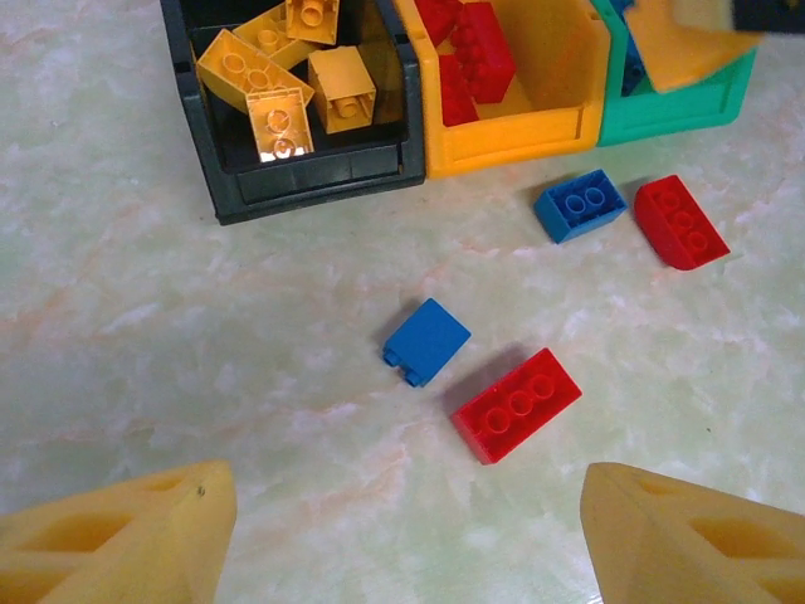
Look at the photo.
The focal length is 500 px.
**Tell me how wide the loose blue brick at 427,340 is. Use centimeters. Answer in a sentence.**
For the loose blue brick at 427,340, the width is 4.1 cm.

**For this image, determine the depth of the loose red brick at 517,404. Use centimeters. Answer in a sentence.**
The loose red brick at 517,404 lies at roughly 26.2 cm from the camera.

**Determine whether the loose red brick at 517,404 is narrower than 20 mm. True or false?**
False

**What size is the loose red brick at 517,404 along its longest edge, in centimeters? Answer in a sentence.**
Measured along its longest side, the loose red brick at 517,404 is about 6.7 cm.

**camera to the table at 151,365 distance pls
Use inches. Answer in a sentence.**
The table at 151,365 sits 10.1 in from the camera.

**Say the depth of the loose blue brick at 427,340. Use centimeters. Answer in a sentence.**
From the viewpoint of this photo, the loose blue brick at 427,340 is 27.1 cm away.

